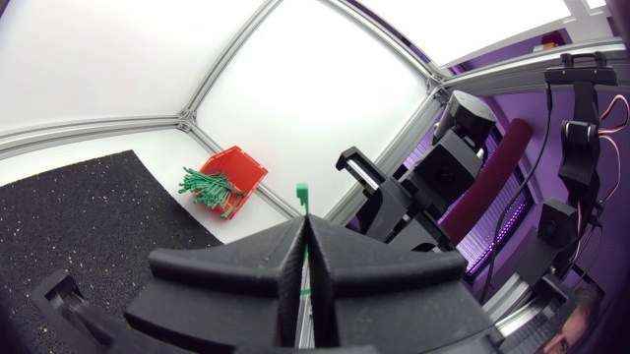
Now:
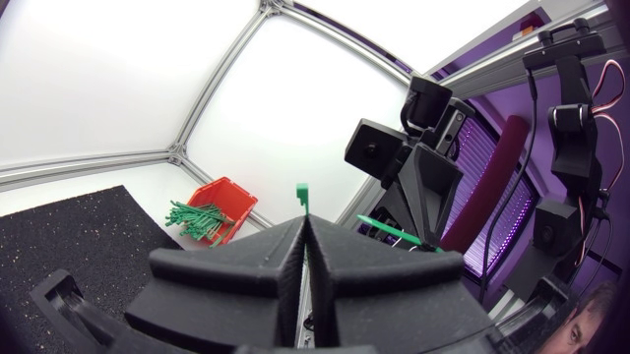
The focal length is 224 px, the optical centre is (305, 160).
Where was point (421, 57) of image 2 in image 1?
[442, 51]
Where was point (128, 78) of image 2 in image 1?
[146, 41]
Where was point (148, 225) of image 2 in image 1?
[158, 192]
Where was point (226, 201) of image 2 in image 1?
[236, 170]
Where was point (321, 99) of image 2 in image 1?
[337, 78]
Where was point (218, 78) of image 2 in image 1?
[234, 47]
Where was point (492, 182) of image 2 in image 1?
[489, 180]
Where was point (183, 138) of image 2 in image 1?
[194, 105]
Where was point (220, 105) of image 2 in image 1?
[235, 75]
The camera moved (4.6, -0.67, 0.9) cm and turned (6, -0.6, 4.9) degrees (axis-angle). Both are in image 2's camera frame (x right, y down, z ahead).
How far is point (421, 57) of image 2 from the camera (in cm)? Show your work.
Match in image 1: (442, 51)
Lens distortion: too large to triangulate
Estimated depth ≈ 57.3 cm
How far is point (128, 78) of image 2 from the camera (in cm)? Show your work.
Match in image 1: (146, 41)
Lens distortion: too large to triangulate
Estimated depth ≈ 43.2 cm
